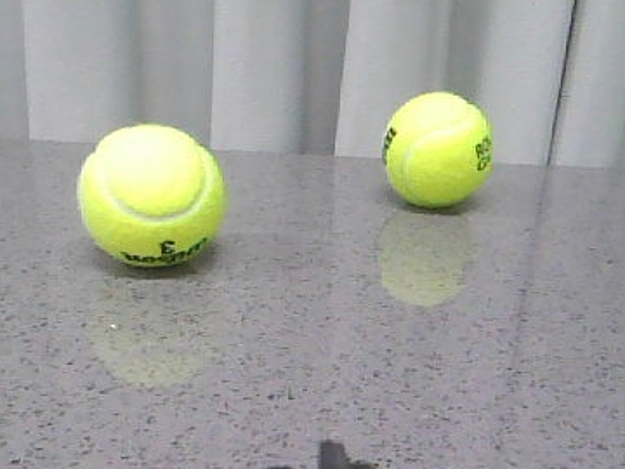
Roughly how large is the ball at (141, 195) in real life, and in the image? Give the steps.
Physical size ~ 6.6 cm
Endpoints: (78, 195), (224, 195)
Size in pixels = 224 - 78 = 146 px
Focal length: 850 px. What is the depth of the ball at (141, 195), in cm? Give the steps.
Distance from the camera = focal length * physical size / size in pixels = 850 * 6.6 / 146 = 38.4 cm
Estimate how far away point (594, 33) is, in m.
0.607
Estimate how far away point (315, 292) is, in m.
0.395
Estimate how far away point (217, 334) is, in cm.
35.1
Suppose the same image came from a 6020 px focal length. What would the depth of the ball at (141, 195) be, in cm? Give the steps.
Distance from the camera = focal length * physical size / size in pixels = 6020 * 6.6 / 146 = 272.1 cm
